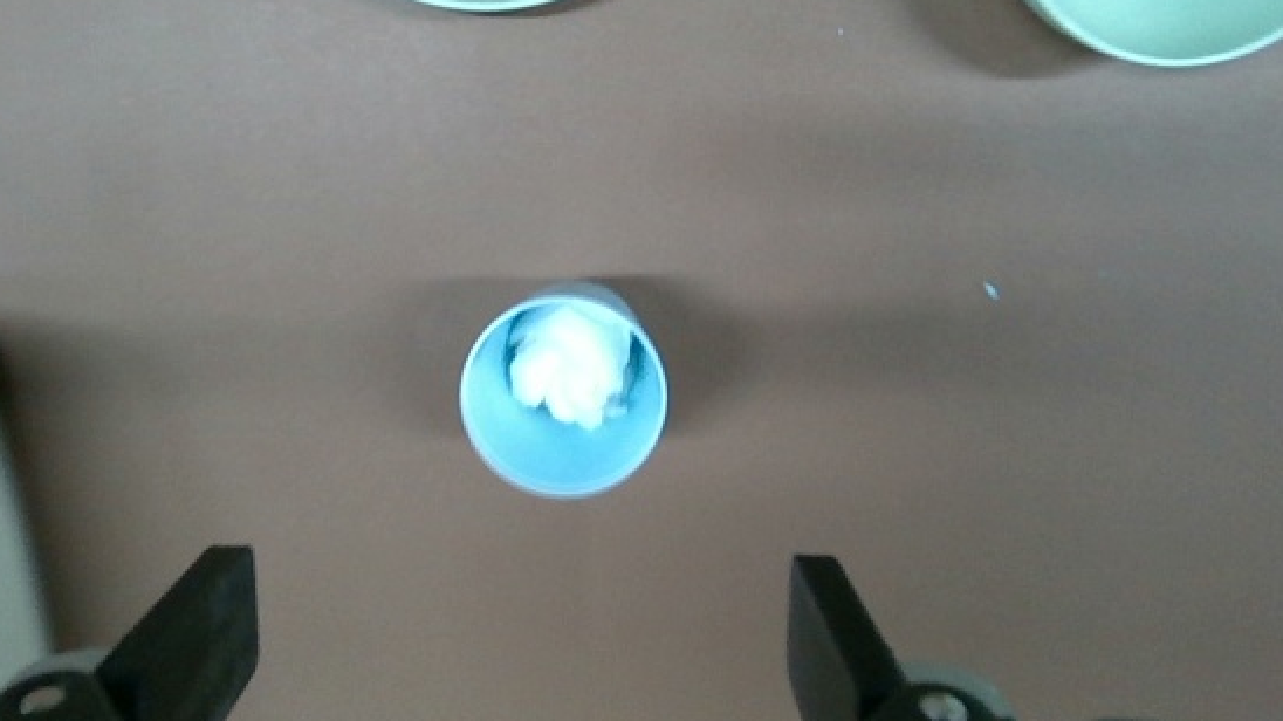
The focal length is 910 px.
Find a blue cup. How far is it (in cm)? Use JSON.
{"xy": [556, 459], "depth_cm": 36.8}
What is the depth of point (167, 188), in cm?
41.8
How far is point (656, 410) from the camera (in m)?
0.353
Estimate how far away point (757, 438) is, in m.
0.423
